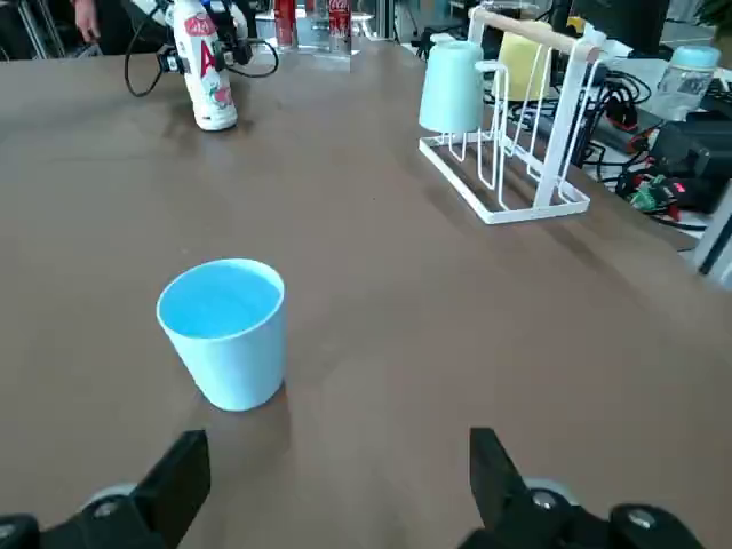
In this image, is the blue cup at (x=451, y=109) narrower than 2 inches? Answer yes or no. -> no
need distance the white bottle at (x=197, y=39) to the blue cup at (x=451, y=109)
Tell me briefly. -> approx 14.9 inches
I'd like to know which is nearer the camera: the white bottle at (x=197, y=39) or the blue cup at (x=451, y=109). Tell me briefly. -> It looks like the blue cup is nearer.
